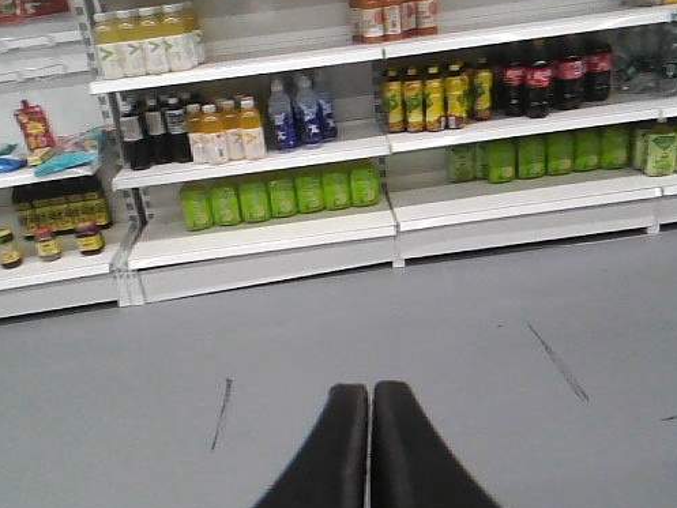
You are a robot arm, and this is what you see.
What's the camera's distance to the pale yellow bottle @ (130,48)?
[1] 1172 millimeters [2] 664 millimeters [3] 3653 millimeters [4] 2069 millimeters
[4]

